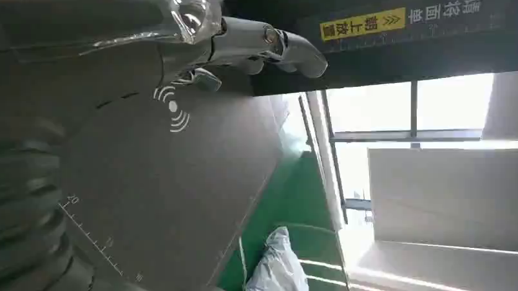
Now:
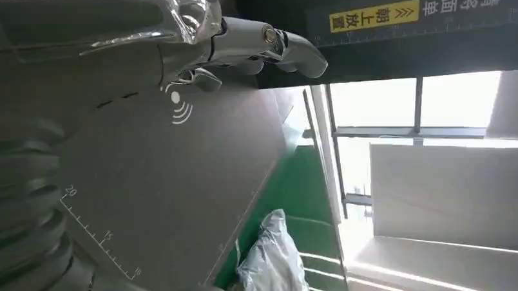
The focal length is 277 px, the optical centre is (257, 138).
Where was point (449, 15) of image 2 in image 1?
[433, 22]
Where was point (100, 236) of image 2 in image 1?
[102, 243]
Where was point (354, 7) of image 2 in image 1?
[343, 16]
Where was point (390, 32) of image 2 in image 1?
[379, 39]
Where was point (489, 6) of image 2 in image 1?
[470, 13]
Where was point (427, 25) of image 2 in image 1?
[413, 32]
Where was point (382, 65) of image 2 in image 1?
[373, 71]
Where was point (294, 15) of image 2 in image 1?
[287, 24]
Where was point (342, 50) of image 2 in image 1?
[334, 57]
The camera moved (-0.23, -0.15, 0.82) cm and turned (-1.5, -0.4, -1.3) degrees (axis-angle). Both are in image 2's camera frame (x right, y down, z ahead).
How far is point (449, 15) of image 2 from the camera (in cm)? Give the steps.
Match in image 1: (433, 22)
Lens distortion: small
Without the rotation = (433, 22) rotated by (1.5, 0.4, 1.3) degrees = (440, 17)
Disparity in x = 440 - 449 = -9 px, too small to triangulate
Depth by eye ≈ 27.7 cm
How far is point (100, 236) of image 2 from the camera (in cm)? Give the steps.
Match in image 1: (102, 243)
Lens distortion: small
Without the rotation = (102, 243) rotated by (1.5, 0.4, 1.3) degrees = (104, 231)
Disparity in y = 231 - 236 = -5 px, too small to triangulate
Depth by eye ≈ 20.0 cm
